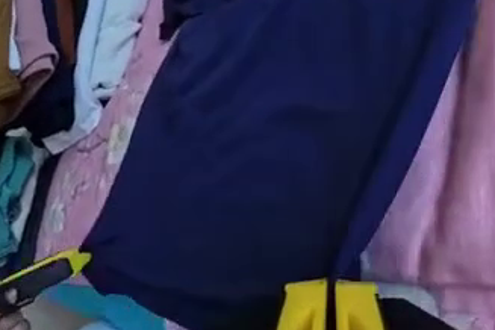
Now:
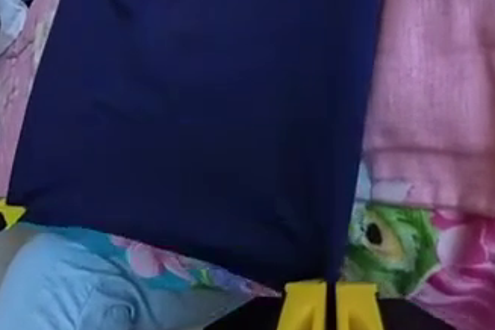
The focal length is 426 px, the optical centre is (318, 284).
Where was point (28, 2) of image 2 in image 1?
[103, 102]
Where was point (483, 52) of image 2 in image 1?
out of view
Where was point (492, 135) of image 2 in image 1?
out of view
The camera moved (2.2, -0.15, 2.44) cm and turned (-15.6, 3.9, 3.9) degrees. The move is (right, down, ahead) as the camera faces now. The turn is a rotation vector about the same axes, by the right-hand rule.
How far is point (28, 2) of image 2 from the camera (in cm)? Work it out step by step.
Same point in image 1: (103, 102)
Lens distortion: too large to triangulate
Depth: about 51.9 cm
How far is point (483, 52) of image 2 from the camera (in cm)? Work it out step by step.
Same point in image 1: out of view, so can't triangulate
Depth: about 13.6 cm
